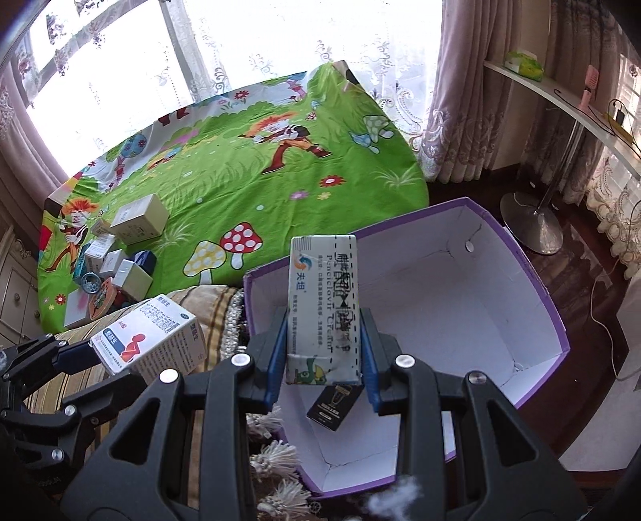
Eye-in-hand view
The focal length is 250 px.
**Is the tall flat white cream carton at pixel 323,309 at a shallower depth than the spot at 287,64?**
Yes

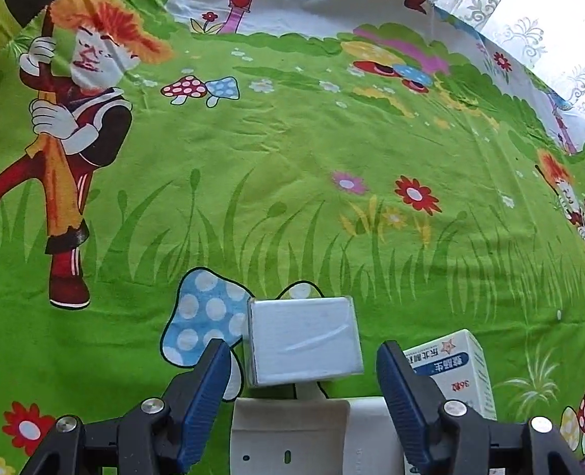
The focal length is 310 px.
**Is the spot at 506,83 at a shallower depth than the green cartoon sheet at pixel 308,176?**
No

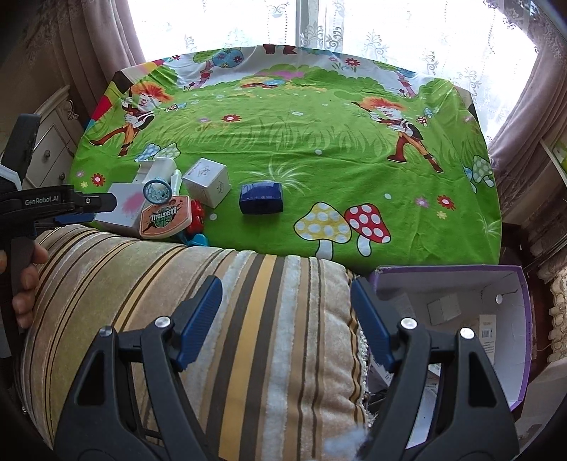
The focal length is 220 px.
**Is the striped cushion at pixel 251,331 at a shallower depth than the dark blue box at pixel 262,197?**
Yes

